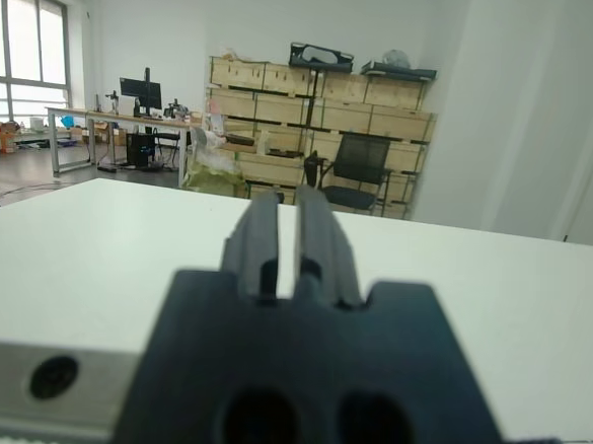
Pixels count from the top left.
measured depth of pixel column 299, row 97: 2.82 m
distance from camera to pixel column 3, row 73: 3.77 m
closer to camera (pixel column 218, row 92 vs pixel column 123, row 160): Pixel column 218, row 92
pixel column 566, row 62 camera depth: 2.11 m
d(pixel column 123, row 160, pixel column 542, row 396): 4.95 m
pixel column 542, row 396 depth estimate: 0.24 m
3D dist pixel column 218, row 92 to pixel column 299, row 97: 0.81 m
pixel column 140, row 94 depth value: 3.51 m
